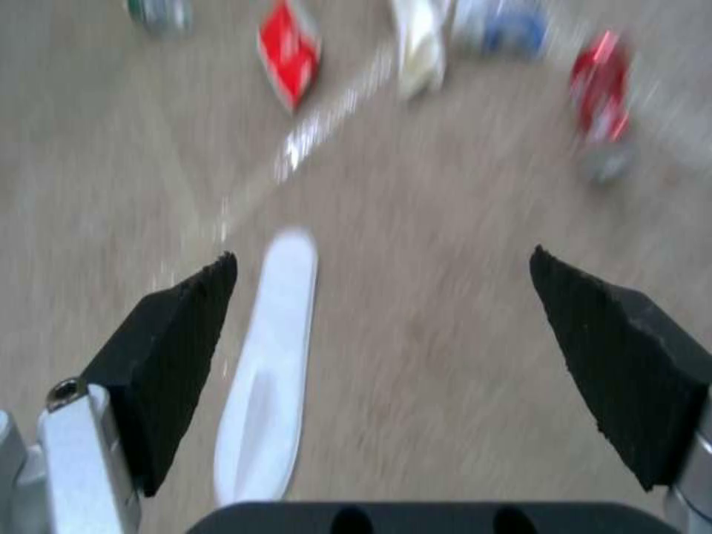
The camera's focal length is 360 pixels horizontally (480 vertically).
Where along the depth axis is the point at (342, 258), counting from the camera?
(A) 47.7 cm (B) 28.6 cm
A
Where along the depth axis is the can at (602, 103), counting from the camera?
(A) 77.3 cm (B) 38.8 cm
B
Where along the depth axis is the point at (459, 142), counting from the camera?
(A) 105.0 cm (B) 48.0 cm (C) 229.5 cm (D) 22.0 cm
B
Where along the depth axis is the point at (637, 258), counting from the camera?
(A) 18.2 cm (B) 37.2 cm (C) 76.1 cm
B
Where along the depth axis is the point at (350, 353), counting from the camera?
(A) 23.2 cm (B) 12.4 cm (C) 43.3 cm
C
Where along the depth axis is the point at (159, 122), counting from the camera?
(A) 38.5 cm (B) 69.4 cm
B
